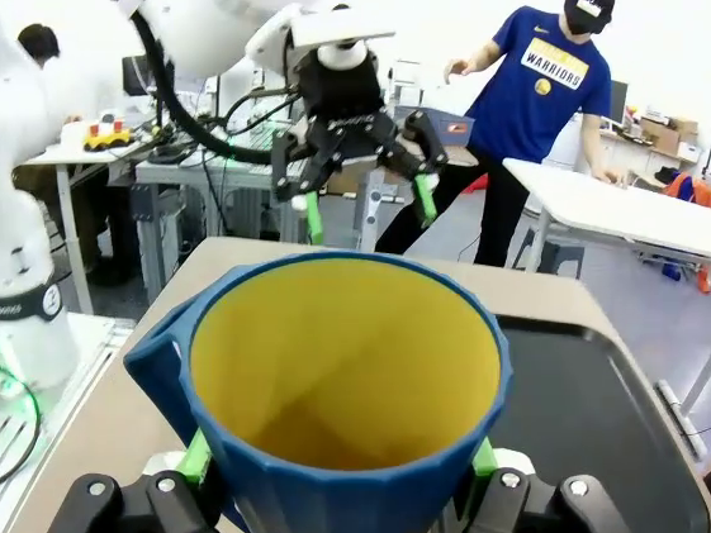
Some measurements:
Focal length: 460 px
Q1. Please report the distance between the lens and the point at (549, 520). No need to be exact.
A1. approximately 3 in

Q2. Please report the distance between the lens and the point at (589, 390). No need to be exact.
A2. approximately 18 in

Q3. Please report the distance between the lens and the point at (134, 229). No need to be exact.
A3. approximately 83 in

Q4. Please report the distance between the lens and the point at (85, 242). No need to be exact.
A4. approximately 77 in

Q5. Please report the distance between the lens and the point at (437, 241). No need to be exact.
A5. approximately 115 in

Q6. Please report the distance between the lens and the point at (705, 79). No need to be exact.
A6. approximately 118 in

